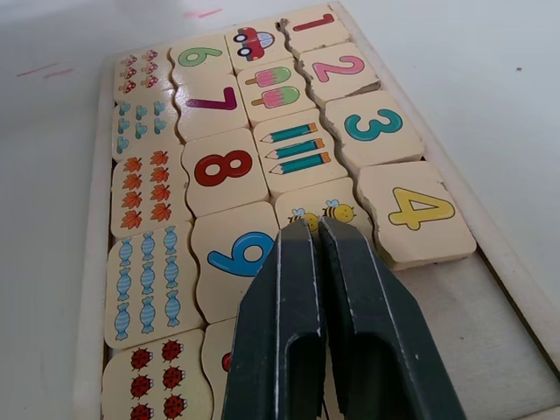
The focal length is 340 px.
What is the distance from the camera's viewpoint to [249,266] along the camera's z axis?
0.335 ft

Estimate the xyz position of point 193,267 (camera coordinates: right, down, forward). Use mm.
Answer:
(-26, 18, 105)

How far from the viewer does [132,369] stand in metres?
0.09

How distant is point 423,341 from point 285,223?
0.191ft

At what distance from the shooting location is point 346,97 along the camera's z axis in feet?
0.45

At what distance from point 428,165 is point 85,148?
13.9cm

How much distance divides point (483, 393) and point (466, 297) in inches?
0.93

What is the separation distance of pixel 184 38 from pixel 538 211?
18.0cm

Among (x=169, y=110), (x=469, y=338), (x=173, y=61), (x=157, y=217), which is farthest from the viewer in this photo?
(x=173, y=61)

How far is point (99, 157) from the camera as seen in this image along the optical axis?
14.0 cm

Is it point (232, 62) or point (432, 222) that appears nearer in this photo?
point (432, 222)

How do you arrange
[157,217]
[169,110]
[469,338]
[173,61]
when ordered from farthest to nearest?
[173,61] > [169,110] > [157,217] > [469,338]

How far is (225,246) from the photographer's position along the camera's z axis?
0.11m

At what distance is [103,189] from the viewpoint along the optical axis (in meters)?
0.13

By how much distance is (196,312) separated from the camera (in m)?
0.10

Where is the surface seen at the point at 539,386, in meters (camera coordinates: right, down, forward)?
(0.063, 0.043, 0.081)

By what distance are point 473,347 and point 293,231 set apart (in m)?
0.06

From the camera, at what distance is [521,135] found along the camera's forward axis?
121 mm

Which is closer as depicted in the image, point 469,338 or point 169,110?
point 469,338

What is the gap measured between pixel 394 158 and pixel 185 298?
82mm

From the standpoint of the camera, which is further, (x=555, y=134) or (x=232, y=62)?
(x=232, y=62)

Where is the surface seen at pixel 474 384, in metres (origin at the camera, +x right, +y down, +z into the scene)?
(0.048, 0.043, 0.082)

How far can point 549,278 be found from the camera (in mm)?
94
